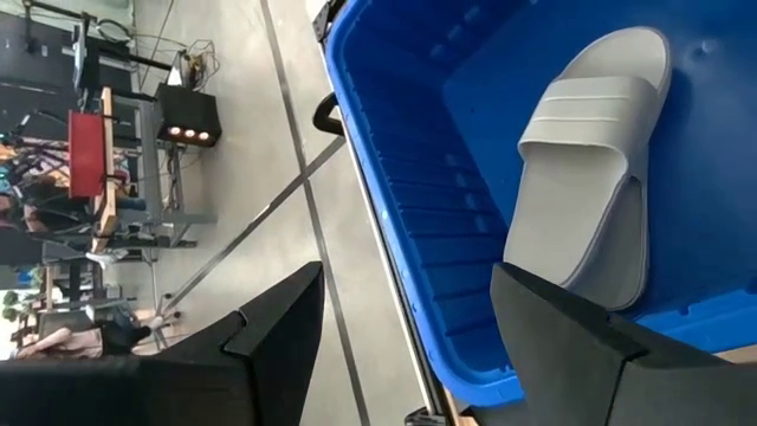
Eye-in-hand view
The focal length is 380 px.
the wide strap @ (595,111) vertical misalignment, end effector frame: 2.8 cm up
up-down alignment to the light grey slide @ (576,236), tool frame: 8.1 cm down
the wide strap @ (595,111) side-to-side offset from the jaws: 17.7 cm right
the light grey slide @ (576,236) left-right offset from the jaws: 16.8 cm right
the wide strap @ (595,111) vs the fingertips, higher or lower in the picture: higher
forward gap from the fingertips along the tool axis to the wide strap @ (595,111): 24.9 cm
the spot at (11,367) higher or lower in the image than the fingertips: lower
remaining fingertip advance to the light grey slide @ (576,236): 22.6 cm
